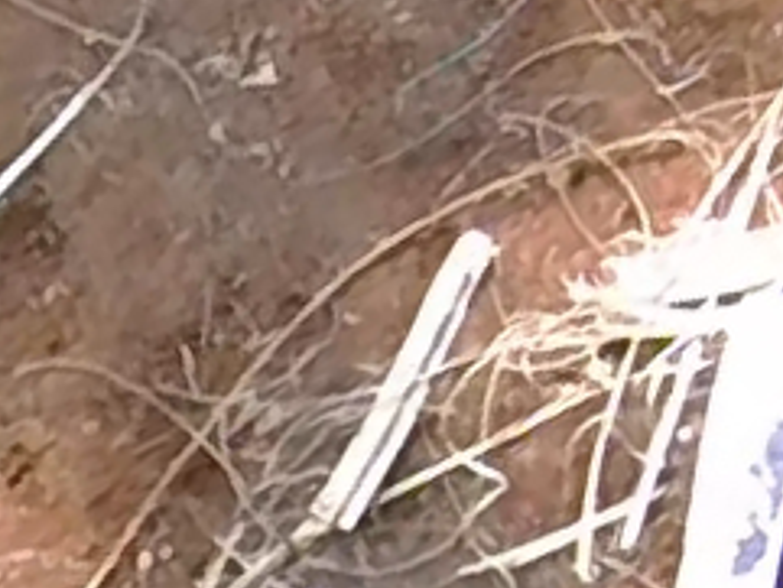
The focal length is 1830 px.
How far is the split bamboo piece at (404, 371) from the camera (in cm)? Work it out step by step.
Opposite edges: (487, 234), (327, 532)
Physical span ≈ 14.4 cm
Apparent span = √((487 - 327)² + (532 - 234)²) = 338 px
Depth = focal length × physical span / apparent span = 1830 × 14.4 / 338 = 78.0 cm
